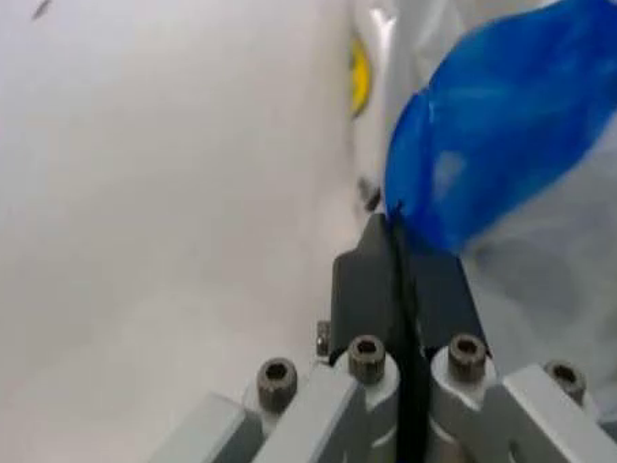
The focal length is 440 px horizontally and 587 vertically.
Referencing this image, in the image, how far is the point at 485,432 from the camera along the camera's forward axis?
3.15 inches

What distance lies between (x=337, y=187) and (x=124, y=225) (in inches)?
6.83

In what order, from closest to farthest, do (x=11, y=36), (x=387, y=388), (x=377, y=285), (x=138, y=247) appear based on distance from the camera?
(x=387, y=388) → (x=377, y=285) → (x=11, y=36) → (x=138, y=247)

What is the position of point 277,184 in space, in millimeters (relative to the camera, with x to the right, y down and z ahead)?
(-24, -29, 371)

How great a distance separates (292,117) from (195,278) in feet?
0.418

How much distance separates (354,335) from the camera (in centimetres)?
10.0

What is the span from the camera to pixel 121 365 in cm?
37.9

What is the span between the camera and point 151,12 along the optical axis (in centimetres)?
27.8

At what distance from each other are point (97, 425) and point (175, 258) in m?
0.139

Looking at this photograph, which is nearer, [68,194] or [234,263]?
[68,194]

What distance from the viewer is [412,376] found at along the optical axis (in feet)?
0.323

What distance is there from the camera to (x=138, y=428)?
41.7 centimetres

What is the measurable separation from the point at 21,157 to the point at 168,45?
0.101m

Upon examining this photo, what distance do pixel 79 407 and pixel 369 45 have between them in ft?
1.042

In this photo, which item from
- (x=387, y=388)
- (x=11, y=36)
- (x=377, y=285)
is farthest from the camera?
(x=11, y=36)

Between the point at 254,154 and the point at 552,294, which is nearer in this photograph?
the point at 552,294

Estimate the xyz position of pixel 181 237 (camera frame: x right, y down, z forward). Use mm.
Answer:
(-96, 4, 353)

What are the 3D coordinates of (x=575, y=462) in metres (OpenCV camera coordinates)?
(0.039, 0.025, 0.060)

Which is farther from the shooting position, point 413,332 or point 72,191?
point 72,191

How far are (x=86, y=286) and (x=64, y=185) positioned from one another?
63 mm

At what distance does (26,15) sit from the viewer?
0.253 metres

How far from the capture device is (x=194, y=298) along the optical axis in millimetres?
383

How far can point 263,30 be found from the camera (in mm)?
311
